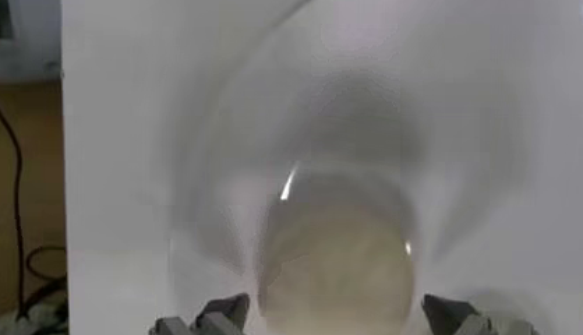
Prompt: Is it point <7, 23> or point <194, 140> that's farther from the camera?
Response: Point <7, 23>.

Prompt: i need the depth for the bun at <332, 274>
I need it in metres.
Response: 0.248 m.

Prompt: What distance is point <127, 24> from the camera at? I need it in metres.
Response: 0.254 m.

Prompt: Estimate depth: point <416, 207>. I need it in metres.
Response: 0.248 m.

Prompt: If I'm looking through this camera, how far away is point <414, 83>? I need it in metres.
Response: 0.240 m.

